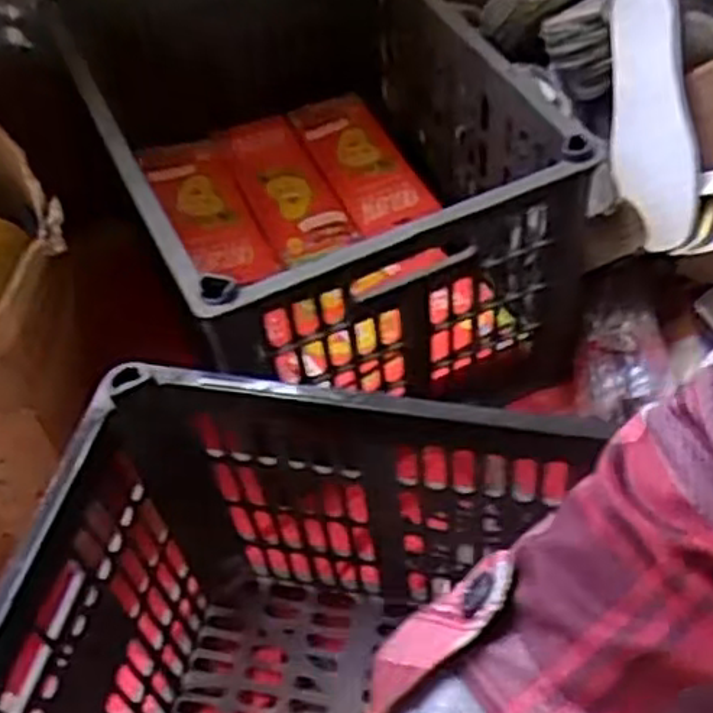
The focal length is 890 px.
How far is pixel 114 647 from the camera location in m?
0.602

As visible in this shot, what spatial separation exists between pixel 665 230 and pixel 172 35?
0.654m

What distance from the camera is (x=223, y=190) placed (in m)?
1.030

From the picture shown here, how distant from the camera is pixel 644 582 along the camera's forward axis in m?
0.268

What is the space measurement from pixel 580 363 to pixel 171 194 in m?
0.495

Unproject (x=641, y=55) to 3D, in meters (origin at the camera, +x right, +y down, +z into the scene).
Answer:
(0.254, -0.266, 0.793)

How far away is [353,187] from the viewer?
1021mm

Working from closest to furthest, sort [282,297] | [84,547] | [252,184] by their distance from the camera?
[84,547], [282,297], [252,184]

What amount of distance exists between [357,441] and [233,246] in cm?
43.7

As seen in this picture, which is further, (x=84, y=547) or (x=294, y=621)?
(x=294, y=621)

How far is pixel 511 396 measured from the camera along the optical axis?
910 millimetres

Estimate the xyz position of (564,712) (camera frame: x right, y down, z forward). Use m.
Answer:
(0.066, 0.112, 0.271)

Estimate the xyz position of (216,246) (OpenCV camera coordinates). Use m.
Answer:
(-0.146, -0.115, 0.969)

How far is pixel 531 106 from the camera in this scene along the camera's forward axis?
797 mm

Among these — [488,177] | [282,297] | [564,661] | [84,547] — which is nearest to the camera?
[564,661]

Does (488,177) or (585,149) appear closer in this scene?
(585,149)

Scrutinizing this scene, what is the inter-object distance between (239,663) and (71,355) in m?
0.462

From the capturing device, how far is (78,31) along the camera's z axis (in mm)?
1043

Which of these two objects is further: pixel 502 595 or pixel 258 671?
pixel 258 671

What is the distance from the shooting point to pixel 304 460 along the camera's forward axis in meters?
0.627

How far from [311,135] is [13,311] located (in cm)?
52.2

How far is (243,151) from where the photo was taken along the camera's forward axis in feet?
3.511

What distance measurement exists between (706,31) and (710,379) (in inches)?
24.73
